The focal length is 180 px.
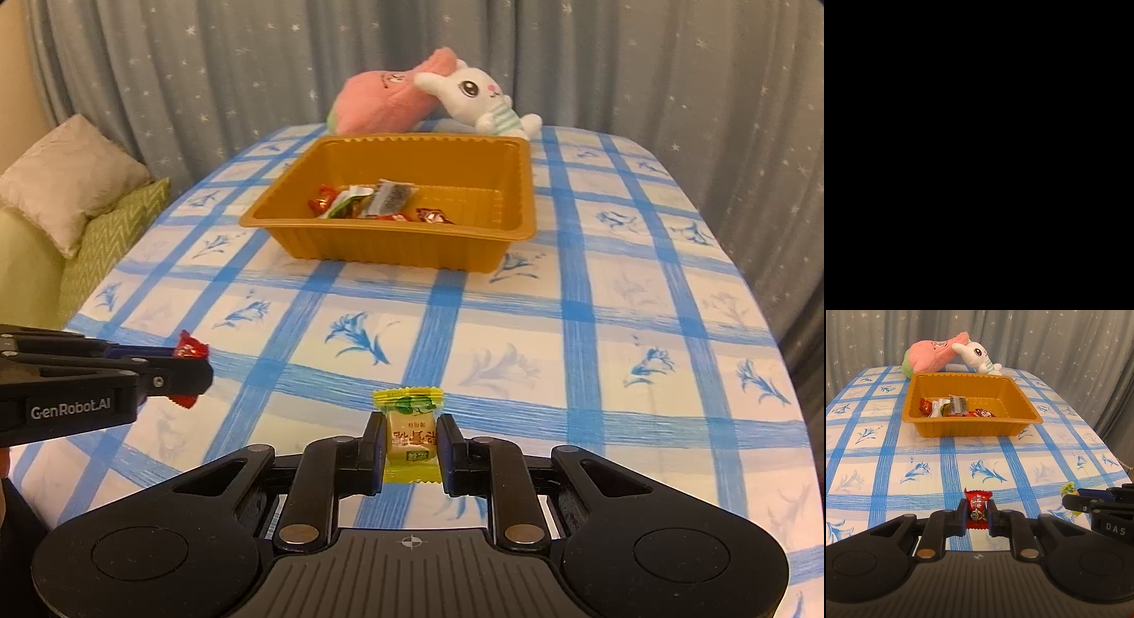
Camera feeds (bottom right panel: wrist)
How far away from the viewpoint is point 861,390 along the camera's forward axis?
43.2 centimetres

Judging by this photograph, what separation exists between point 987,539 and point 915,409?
10.95 inches

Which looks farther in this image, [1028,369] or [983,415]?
[1028,369]

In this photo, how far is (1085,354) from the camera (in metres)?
0.797

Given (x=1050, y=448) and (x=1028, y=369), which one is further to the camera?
(x=1028, y=369)

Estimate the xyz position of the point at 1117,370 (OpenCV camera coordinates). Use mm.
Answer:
(918, -615, 781)

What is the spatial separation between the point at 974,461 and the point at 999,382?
0.263 m

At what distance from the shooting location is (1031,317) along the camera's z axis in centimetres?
60.2

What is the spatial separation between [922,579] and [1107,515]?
0.144 m

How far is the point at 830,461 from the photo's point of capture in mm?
250

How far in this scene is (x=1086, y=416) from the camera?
1088mm

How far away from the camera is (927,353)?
1.472ft

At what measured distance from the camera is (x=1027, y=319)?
61.1cm

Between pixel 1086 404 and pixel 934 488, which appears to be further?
pixel 1086 404

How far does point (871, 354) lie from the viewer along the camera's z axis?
56.9 centimetres

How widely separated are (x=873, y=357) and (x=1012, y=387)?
0.648 m

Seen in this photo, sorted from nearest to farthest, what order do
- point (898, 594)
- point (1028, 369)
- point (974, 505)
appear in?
point (898, 594) → point (974, 505) → point (1028, 369)

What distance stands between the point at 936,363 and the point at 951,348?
70 millimetres

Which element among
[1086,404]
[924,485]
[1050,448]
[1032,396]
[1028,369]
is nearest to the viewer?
[924,485]

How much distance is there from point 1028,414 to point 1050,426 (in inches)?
4.46

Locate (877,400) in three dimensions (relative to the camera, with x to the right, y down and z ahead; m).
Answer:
(-0.279, -0.171, 0.401)

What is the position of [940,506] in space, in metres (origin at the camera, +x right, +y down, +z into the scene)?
(-0.057, 0.061, 0.245)

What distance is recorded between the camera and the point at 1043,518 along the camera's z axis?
0.303 ft
